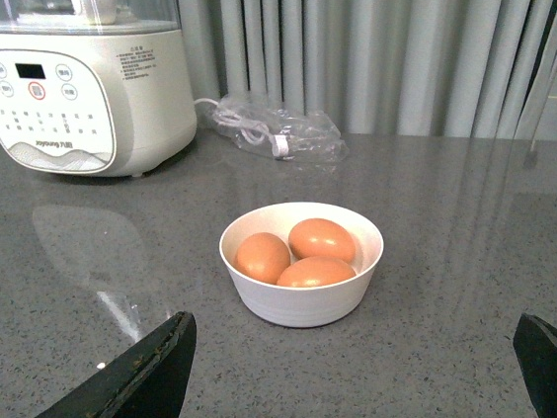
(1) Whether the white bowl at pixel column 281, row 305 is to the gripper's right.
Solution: no
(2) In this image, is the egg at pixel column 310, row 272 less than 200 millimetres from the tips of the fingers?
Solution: yes
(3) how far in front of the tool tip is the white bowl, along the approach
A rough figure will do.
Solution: 121 millimetres
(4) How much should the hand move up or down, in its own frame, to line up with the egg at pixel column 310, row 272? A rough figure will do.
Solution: down: 80 millimetres
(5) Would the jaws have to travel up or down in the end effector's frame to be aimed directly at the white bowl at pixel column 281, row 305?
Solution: down
